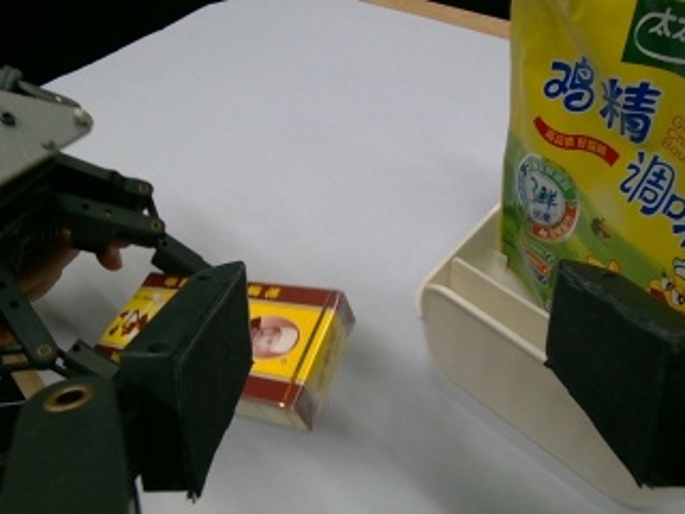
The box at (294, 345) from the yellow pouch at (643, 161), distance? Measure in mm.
150
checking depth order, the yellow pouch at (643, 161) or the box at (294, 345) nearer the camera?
yellow pouch
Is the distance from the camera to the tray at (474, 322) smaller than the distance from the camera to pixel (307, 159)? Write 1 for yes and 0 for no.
1
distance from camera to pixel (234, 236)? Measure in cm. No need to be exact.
35
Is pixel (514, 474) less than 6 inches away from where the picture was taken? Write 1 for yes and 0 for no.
0
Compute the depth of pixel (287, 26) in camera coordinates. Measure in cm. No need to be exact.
56
